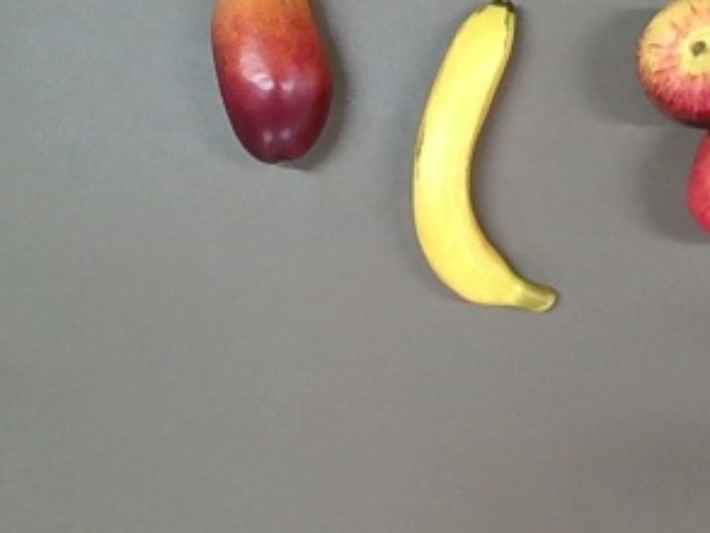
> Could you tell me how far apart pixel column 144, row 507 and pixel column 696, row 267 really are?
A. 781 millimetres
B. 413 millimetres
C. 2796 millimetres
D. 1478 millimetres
B. 413 millimetres
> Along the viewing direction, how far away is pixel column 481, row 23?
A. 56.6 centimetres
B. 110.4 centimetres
A. 56.6 centimetres
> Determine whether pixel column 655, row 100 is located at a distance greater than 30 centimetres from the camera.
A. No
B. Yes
B. Yes
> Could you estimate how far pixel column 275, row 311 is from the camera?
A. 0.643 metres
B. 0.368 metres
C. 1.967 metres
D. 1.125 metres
A. 0.643 metres
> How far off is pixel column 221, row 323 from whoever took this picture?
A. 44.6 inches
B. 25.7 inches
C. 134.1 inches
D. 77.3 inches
B. 25.7 inches
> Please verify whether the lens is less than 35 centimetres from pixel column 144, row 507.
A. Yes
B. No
B. No
